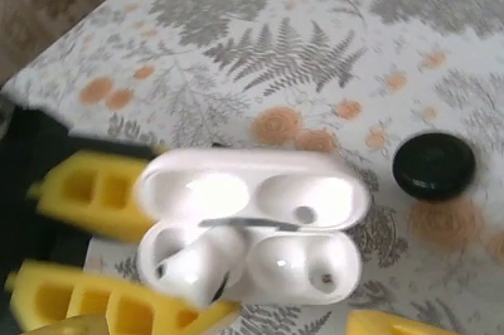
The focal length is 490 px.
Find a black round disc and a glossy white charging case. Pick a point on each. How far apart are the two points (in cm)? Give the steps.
Black round disc: pixel (435, 161), depth ≈ 30.0 cm
Glossy white charging case: pixel (286, 204), depth ≈ 13.0 cm
Difference in the image plane ≈ 11.4 cm
Depth difference = 30.0 − 13.0 = 17.0 cm
Straight-line distance = √(difference in the image plane² + depth difference²) = √(11.4² + 17.0²) = 20.5 cm
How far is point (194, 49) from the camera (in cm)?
50.0
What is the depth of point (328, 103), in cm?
39.0
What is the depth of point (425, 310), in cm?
26.7
